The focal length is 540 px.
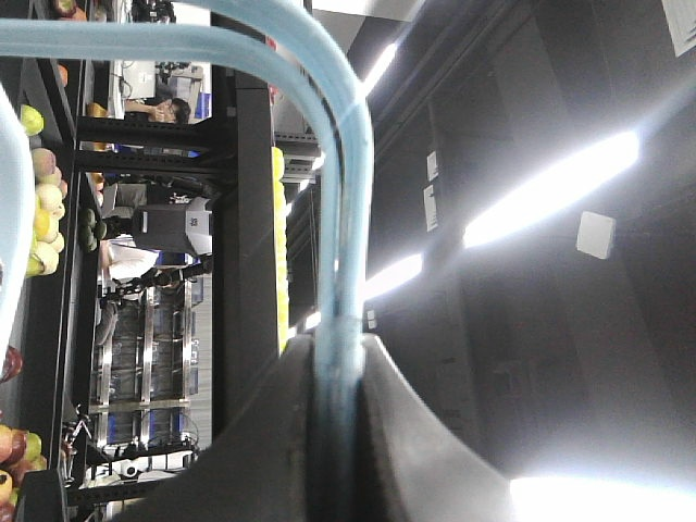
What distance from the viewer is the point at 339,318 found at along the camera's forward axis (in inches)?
4.03

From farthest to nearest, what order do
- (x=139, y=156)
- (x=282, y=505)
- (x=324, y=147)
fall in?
(x=139, y=156), (x=324, y=147), (x=282, y=505)

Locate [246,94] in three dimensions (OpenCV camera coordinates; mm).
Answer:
(-266, -430, 1613)

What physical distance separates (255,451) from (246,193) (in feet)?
4.89

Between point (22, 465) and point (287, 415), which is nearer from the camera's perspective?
point (287, 415)

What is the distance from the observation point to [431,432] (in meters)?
0.08

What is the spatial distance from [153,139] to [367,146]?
1941mm

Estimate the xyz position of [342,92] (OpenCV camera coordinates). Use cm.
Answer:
(0.1, -2.6, 9.9)

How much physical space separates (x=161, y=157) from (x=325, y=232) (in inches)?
73.72

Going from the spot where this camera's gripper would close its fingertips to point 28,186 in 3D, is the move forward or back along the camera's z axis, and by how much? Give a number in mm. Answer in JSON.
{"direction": "forward", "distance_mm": 104}

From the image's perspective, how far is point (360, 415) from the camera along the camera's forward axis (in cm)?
8.9

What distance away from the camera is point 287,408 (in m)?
0.09

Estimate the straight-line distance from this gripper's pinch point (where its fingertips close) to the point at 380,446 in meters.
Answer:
0.04

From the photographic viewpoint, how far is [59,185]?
152.5 centimetres

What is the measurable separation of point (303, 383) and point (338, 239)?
0.087ft

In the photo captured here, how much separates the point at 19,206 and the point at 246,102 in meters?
1.43

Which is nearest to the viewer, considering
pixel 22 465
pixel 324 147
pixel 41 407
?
pixel 324 147

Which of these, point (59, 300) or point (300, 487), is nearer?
point (300, 487)

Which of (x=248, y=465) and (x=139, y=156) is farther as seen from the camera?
(x=139, y=156)

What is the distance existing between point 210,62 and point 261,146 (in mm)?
1483

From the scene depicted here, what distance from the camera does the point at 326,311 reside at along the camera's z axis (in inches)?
4.12

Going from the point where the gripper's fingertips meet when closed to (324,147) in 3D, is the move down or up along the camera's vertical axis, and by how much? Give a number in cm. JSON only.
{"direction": "up", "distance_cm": 4.8}

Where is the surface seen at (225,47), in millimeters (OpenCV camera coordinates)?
(-23, -39, 111)

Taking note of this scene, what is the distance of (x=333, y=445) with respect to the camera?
3.89 inches

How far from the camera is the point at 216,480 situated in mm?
66

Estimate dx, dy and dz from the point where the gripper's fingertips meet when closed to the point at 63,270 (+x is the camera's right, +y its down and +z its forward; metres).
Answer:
(-0.806, 0.067, 1.487)

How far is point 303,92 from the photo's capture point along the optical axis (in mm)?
108
